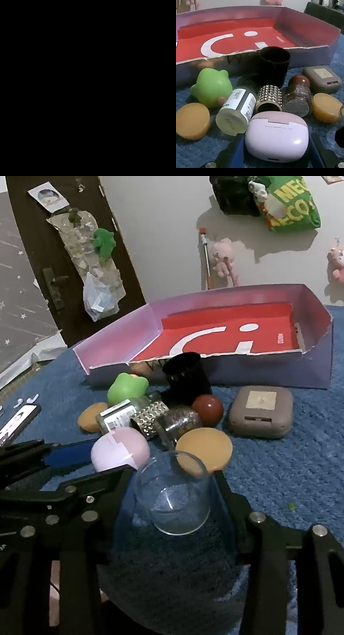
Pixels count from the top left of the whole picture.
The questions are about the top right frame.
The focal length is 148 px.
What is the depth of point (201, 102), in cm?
12.3
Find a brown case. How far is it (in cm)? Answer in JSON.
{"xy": [322, 79], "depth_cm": 16.7}
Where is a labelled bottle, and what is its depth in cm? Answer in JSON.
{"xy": [237, 111], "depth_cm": 10.7}
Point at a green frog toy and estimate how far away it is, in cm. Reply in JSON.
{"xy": [212, 88], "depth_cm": 12.0}
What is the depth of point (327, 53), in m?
0.211
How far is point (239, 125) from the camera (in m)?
0.111
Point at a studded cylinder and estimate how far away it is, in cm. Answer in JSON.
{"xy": [269, 98], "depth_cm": 12.8}
